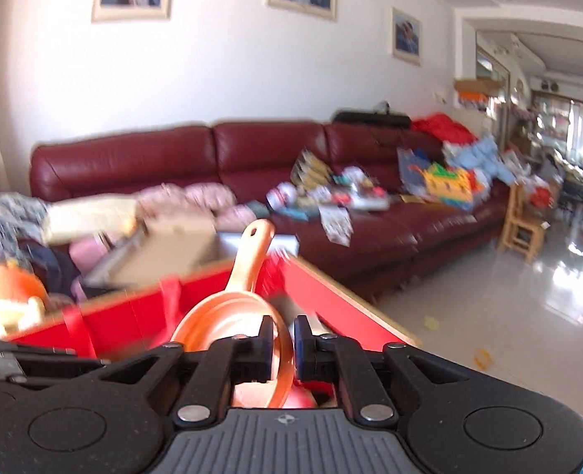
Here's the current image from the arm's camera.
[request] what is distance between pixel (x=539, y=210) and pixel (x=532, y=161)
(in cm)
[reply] 177
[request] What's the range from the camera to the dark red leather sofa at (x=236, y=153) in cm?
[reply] 158
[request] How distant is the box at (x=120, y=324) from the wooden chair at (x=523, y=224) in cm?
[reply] 276
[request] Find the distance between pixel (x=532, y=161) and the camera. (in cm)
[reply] 327
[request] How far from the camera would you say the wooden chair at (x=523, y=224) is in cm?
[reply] 206
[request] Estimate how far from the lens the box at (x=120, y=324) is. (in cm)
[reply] 35
